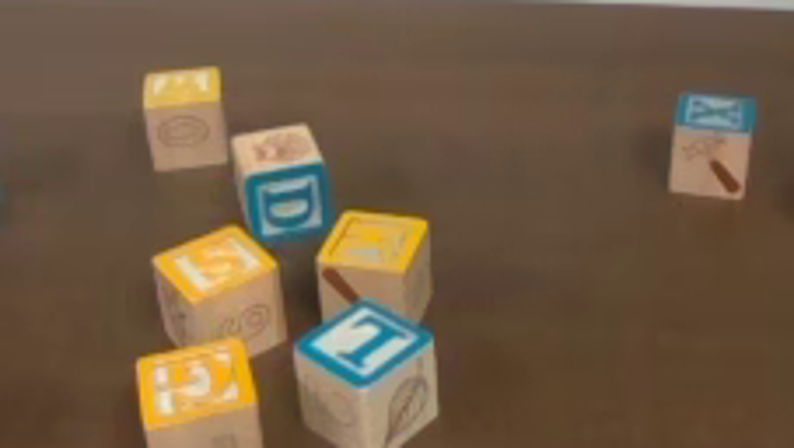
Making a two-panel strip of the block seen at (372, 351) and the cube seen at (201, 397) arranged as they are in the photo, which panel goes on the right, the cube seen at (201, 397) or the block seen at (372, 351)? The block
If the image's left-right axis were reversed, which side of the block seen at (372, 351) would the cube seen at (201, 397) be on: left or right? Right
